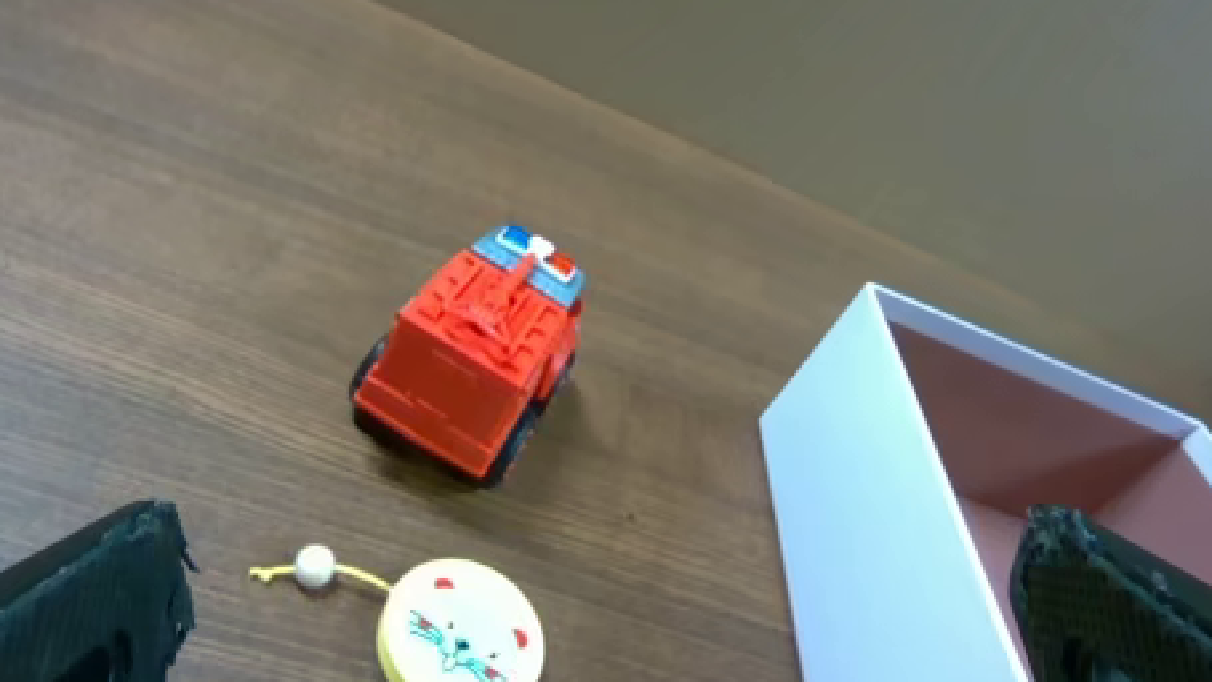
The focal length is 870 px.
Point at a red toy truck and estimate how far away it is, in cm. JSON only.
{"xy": [462, 374], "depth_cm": 27.0}
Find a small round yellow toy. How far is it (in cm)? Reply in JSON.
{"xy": [456, 624], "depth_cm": 25.7}
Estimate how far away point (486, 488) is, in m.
0.312
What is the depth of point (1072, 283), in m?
0.686
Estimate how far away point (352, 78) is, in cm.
50.0
